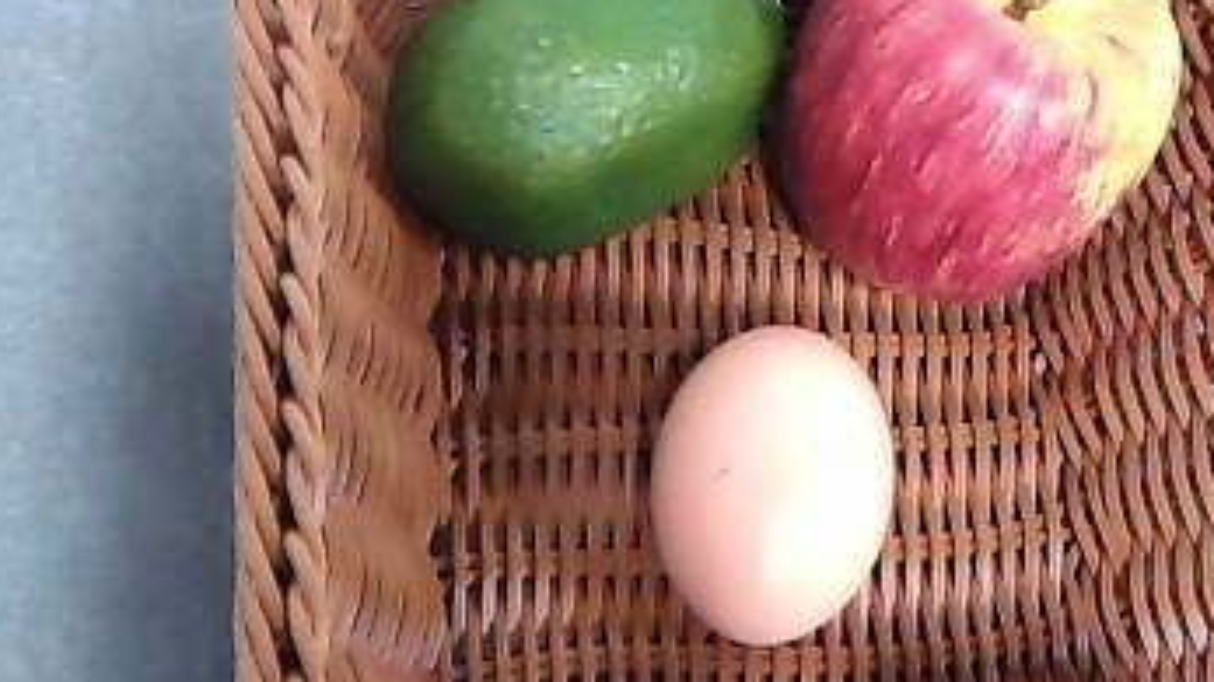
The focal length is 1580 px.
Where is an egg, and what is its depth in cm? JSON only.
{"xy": [778, 473], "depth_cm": 27.3}
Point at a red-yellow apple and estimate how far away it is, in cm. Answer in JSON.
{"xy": [988, 71], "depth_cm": 27.4}
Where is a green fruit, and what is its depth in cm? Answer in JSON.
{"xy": [582, 82], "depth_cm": 27.8}
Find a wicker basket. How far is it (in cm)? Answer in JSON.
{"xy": [1149, 508], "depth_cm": 31.2}
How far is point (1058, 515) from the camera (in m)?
0.325
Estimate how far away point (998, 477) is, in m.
0.326
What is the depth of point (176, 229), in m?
0.321
